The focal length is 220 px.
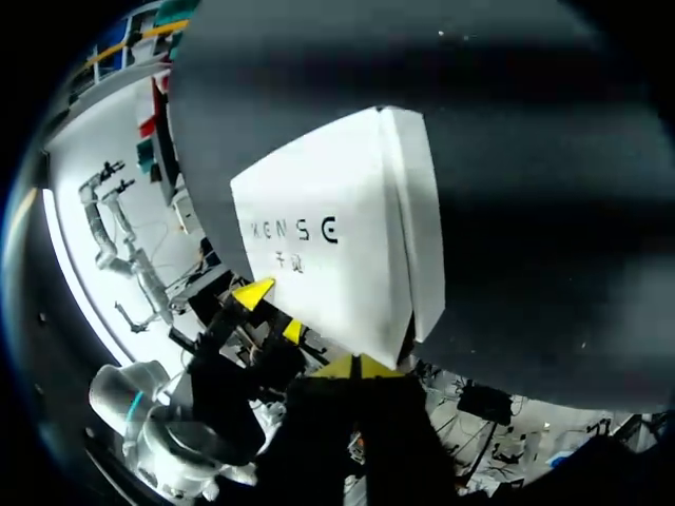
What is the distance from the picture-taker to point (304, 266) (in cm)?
15.5

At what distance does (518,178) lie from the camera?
8.4cm

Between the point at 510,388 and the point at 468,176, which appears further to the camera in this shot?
the point at 510,388

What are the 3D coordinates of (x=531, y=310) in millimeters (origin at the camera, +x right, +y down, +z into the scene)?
(122, 28, 114)

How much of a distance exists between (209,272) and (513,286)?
2.02 meters

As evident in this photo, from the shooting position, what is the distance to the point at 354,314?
135 mm

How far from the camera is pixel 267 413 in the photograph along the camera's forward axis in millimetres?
2567

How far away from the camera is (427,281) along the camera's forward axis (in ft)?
0.42

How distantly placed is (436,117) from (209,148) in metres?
0.38

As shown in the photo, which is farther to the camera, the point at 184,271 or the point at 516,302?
the point at 184,271

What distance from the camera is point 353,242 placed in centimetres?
11.6

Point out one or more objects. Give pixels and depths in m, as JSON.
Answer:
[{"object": "box", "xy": [326, 242], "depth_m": 0.131}]

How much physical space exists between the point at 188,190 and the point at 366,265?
0.72m

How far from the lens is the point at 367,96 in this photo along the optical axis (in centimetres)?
10.8

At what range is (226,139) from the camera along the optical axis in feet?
0.78

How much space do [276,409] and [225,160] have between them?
3622mm

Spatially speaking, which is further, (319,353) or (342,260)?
(319,353)

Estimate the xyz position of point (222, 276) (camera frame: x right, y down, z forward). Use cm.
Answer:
(-117.4, 5.7, 173.6)
